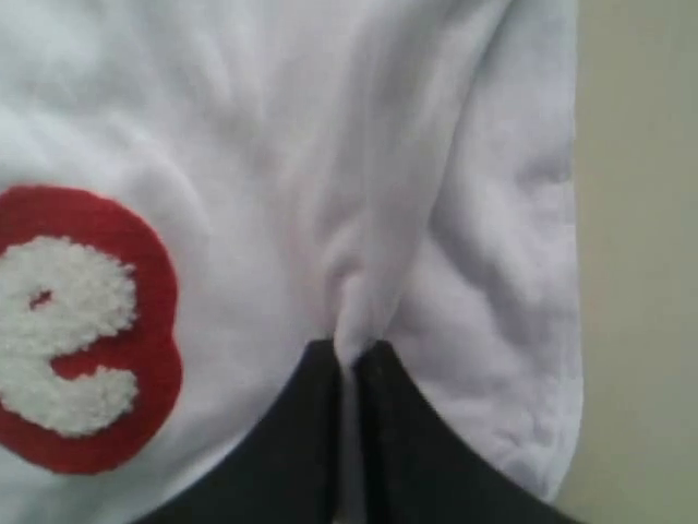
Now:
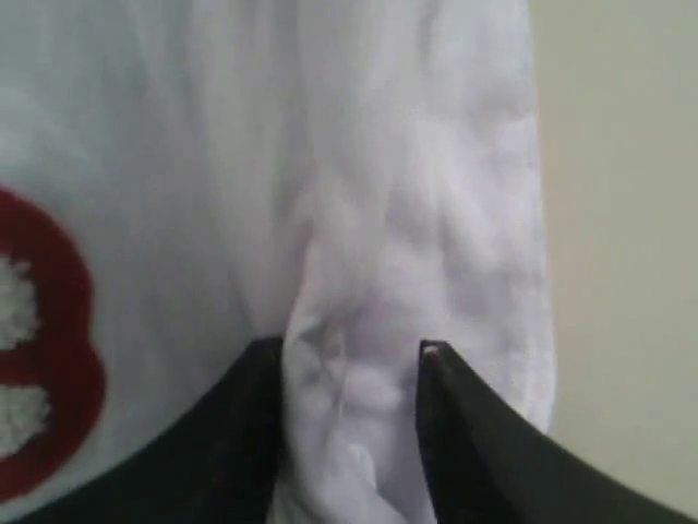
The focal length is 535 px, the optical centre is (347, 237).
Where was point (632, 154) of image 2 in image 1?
[665, 232]
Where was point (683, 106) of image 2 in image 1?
out of view
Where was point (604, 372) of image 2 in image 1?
[644, 414]
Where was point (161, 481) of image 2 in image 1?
on the gripper
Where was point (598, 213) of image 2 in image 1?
[637, 280]
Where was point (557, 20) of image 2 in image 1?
[600, 125]
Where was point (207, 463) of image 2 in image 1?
on the gripper
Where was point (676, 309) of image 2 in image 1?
out of view
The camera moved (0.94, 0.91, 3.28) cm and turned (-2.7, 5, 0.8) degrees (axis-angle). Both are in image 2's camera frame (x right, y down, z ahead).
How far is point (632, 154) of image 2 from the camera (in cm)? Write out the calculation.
In image 1: (665, 232)
Lens distortion: small
Corrected for the turn = (665, 232) rotated by (2.7, -5, -0.8) degrees = (605, 204)
Parallax in y = 204 - 154 = 50 px
Pixels from centre = 204 - 237 = -33 px
Depth = (focal length * move down - pixels from centre * move ahead) / parallax = (535 * 0.91 - (-33) * 3.28) / 50 = (486.85 - (-108.24)) / 50 = 595.09 / 50 = 11.9 cm
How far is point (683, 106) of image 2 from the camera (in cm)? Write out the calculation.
In image 1: out of view, so can't triangulate
Depth by eye ≈ 12.3 cm
